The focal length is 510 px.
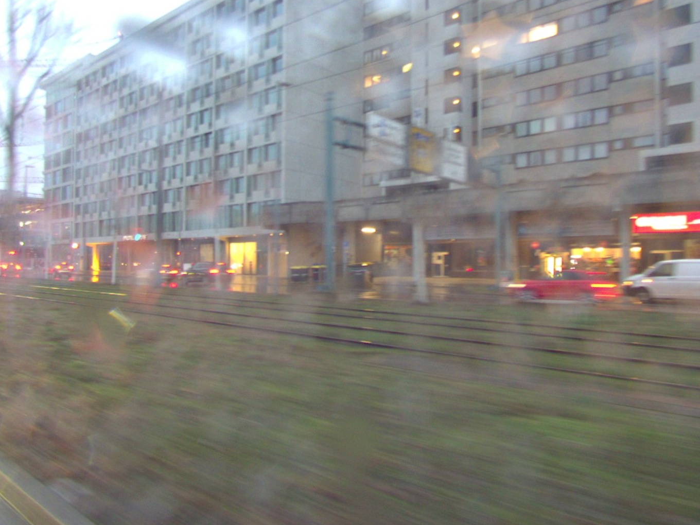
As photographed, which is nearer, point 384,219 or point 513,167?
point 384,219

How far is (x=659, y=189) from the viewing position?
2879 cm

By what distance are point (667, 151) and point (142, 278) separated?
40.1 metres

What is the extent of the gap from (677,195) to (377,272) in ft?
81.0

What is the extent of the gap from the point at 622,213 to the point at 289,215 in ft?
83.8

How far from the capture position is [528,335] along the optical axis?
385 inches

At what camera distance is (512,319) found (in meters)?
12.6

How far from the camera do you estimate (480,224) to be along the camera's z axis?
43.1m

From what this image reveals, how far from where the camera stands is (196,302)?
57.5 ft

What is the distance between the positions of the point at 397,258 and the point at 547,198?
1800 cm

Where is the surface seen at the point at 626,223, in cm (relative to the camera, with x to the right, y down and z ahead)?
(1644, -231, 3123)

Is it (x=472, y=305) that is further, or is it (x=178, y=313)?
(x=472, y=305)

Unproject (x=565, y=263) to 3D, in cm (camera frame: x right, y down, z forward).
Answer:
(1621, 7, 3933)

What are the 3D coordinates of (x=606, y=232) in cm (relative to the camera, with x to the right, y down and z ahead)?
(1572, -181, 3218)

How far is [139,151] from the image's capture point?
223 ft

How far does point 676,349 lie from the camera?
834 centimetres

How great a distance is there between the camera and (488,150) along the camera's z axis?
48.8m

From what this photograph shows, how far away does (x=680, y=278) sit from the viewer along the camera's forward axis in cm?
2300

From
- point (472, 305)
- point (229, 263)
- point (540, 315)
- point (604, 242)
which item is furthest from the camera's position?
point (229, 263)

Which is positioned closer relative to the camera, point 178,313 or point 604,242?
point 178,313

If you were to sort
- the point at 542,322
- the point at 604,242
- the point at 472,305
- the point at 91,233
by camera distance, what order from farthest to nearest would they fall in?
1. the point at 91,233
2. the point at 604,242
3. the point at 472,305
4. the point at 542,322

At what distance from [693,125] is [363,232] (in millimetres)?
29200

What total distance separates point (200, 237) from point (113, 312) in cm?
4680
